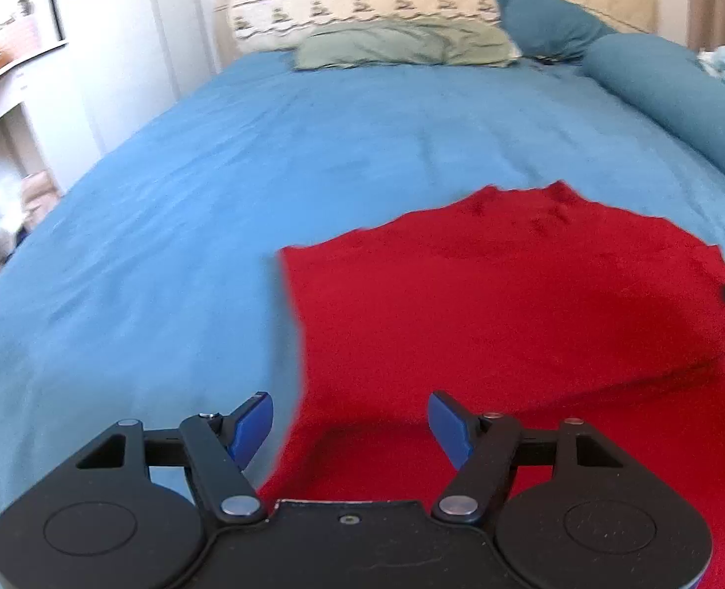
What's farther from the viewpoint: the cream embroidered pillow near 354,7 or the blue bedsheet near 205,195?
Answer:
The cream embroidered pillow.
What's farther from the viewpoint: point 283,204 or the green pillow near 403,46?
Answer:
The green pillow near 403,46.
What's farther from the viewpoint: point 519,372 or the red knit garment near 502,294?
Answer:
The red knit garment near 502,294.
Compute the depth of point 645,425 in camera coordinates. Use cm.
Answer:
15.6 cm.
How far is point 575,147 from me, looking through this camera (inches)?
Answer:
17.6 in.
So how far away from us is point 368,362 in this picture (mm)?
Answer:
201 mm.
